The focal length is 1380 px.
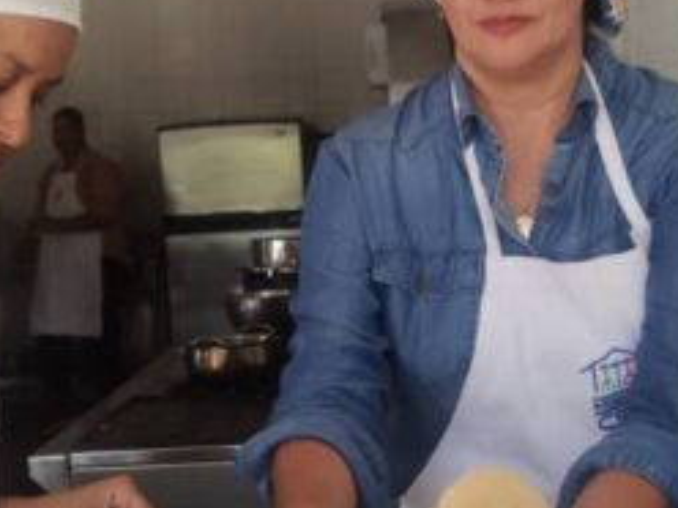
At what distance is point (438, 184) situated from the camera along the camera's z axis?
1719 mm

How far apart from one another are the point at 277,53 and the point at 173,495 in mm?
5796

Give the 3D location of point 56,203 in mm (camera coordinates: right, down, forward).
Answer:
(-1526, -270, 7479)

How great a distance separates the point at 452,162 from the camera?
1724 mm

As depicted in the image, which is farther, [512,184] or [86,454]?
[86,454]

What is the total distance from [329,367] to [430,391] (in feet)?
0.57

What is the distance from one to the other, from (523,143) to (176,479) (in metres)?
1.17

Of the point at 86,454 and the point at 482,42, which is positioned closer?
the point at 482,42

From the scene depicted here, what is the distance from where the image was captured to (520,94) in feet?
5.68

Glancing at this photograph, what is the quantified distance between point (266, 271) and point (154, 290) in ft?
12.4

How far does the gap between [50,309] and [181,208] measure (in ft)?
3.34

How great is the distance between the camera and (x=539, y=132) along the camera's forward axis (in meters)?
1.74

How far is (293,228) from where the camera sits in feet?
22.7

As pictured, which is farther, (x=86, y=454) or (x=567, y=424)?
(x=86, y=454)

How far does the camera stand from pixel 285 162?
6831 millimetres

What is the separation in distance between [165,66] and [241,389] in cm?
514

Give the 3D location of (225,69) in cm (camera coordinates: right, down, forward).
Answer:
(-67, -108, 820)

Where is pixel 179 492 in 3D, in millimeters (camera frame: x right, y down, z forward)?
(-306, 458, 2623)

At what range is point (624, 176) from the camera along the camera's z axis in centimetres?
166

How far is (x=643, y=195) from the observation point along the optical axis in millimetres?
1654

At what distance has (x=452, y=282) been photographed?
5.59 feet
